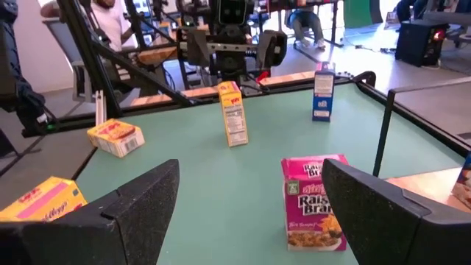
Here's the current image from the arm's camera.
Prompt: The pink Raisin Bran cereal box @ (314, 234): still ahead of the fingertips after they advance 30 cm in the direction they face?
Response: no

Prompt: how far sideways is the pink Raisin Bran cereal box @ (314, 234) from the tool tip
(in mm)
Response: right 88 mm

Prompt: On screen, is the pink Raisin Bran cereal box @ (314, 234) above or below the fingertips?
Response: below

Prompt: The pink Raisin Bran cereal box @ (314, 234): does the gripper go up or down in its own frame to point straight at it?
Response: down

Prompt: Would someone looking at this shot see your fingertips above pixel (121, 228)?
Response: yes

